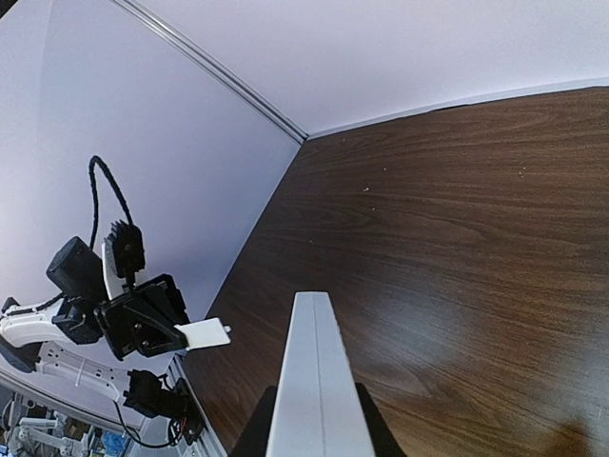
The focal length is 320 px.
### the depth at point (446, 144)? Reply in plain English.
About 46.4 centimeters from the camera.

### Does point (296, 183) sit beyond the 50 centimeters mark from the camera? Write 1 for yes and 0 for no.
1

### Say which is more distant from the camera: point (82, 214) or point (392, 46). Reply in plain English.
Point (82, 214), it's more distant.

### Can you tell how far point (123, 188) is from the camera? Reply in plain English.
Roughly 70.0 centimeters.

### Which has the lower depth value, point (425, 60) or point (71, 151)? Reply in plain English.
Point (425, 60) sits closer.

